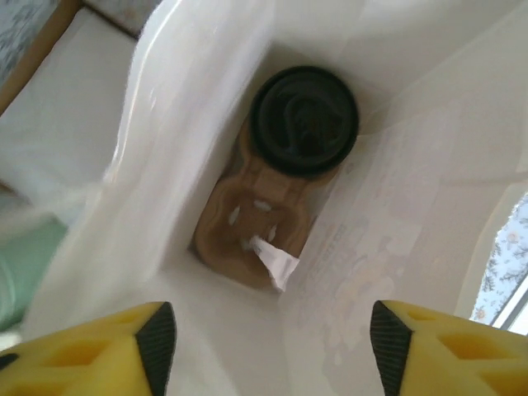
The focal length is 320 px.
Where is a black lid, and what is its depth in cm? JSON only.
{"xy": [305, 119], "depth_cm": 25.0}
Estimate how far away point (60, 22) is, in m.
0.329
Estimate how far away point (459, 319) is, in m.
0.076
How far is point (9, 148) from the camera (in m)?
0.329
